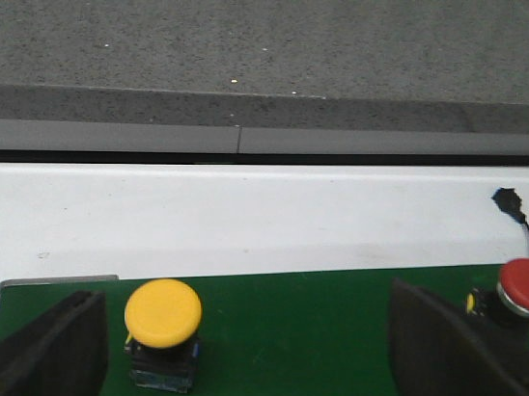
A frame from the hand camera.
Does the yellow button at (164, 307) have a width larger than 20 millimetres? Reply YES or NO.
YES.
Would a person carrying the red button at (527, 279) over to the yellow button at (164, 307) have to move it toward the right or the left side of the photo?
Left.
